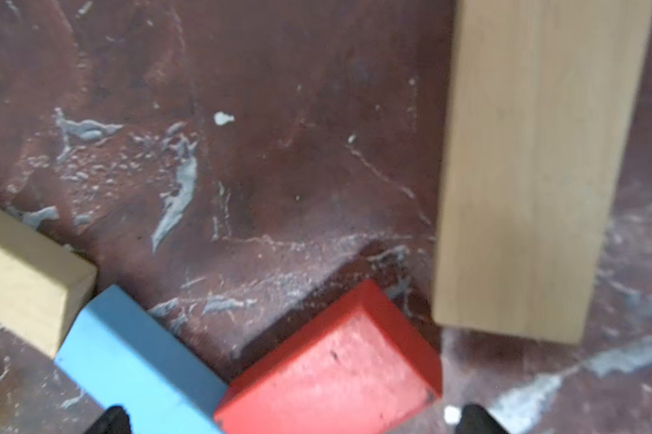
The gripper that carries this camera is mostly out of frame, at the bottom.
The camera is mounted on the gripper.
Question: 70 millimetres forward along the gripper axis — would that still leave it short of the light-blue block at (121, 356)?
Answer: no

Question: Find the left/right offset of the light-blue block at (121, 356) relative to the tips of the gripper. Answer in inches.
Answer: 2.1 inches left

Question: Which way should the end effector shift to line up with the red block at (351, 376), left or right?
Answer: right

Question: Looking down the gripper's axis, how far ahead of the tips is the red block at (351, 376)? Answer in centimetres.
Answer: 1.1 centimetres

